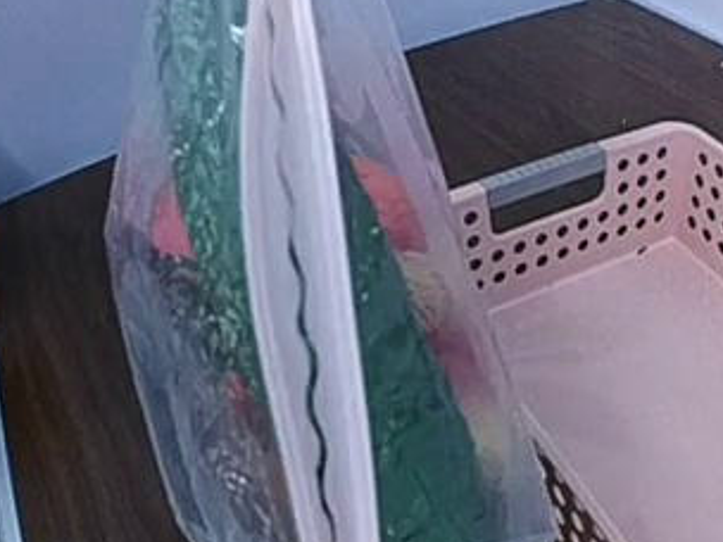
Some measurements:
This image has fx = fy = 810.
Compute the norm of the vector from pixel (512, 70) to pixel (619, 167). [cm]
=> 29.2 centimetres
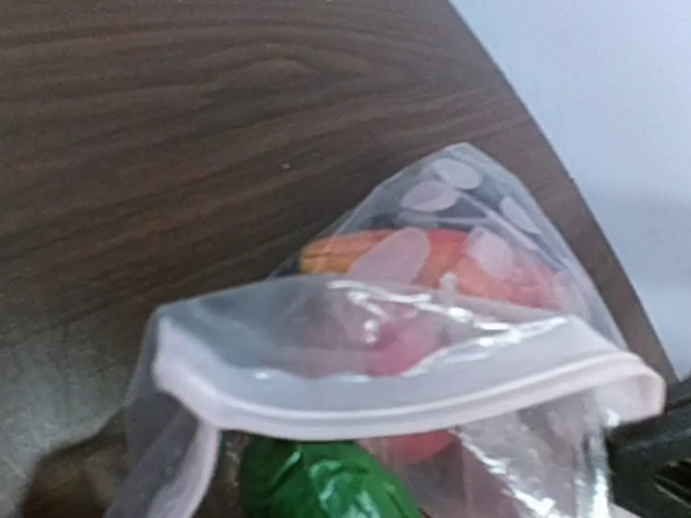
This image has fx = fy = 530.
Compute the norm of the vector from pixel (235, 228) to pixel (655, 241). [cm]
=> 48.3 centimetres
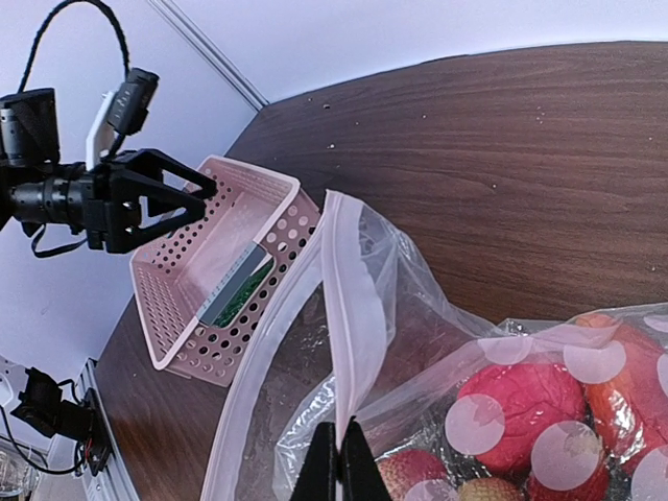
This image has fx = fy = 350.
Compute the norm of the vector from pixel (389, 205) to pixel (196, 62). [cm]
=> 65.6 centimetres
